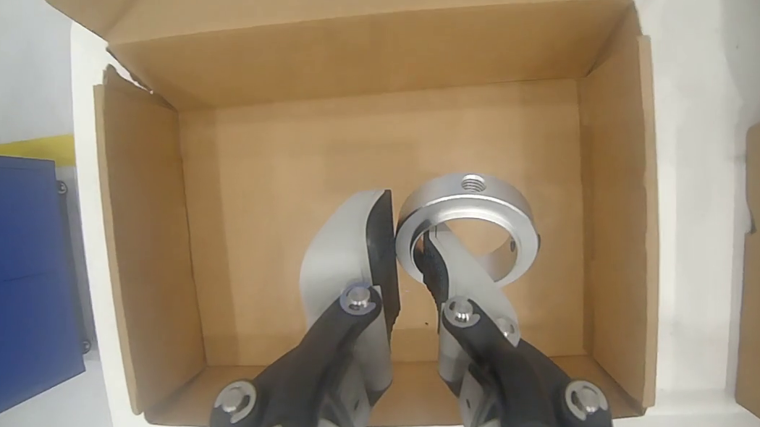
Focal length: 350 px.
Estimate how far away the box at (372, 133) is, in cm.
20.0
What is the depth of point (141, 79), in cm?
22.5
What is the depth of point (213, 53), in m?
0.21
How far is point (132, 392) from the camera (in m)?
0.21
